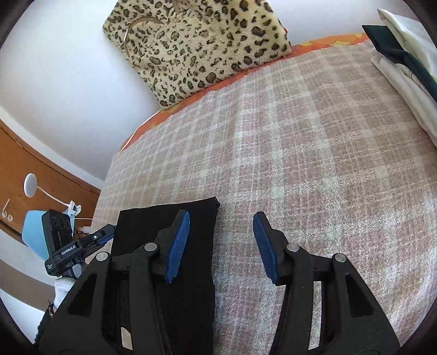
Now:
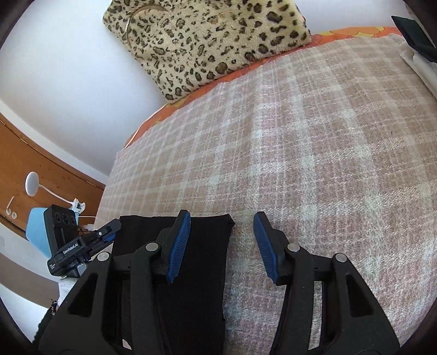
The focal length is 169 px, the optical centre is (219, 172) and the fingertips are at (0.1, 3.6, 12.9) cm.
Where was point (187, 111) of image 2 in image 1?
[181, 116]
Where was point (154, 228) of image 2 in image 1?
[154, 218]
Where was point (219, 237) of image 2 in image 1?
[208, 217]
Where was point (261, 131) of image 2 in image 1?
[242, 132]
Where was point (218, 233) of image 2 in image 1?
[207, 213]
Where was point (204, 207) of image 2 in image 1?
[196, 195]
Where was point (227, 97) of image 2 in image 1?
[215, 104]
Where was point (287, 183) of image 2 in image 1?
[261, 171]
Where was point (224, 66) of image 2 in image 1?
[213, 76]
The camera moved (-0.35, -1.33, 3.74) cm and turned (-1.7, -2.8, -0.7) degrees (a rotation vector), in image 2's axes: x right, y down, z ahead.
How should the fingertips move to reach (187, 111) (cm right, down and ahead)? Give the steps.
Match in image 1: (181, 116)
Lens distortion: small
Corrected for the turn = (181, 116) rotated by (1.7, 2.8, 0.7) degrees = (190, 111)
Shift in x = 190 - 187 = 3 px, too small to triangulate
Estimated depth ~ 29.9 cm
Right of the camera ~ -6.0 cm
Down from the camera ~ -11.5 cm
Offset = (right, down, depth) - fingertips = (-6.0, -11.5, 29.9) - (0.1, 3.6, 12.9) = (-6.1, -15.1, 17.0) cm
Would closing now pinch that exact spot? no
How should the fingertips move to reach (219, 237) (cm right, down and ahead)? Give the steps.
Match in image 1: (208, 217)
Lens distortion: too large to triangulate
Estimated depth ~ 12.3 cm
Right of the camera ~ 0.0 cm
Down from the camera ~ 5.0 cm
Offset = (right, down, depth) - fingertips = (0.0, 5.0, 12.3) - (0.1, 3.6, 12.9) = (-0.1, 1.4, -0.6) cm
Would closing now pinch that exact spot? maybe
